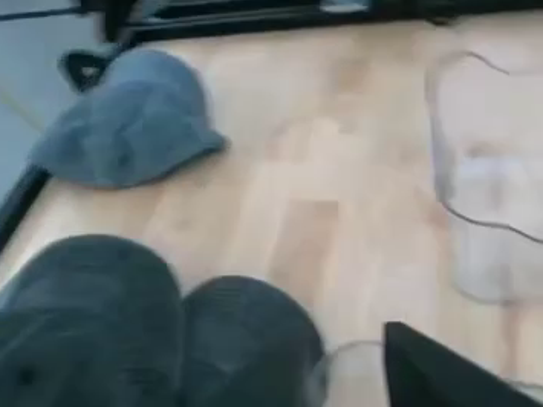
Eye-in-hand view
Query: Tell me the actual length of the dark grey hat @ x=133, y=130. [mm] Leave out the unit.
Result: 203
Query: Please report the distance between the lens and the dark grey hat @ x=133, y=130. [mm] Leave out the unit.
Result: 510
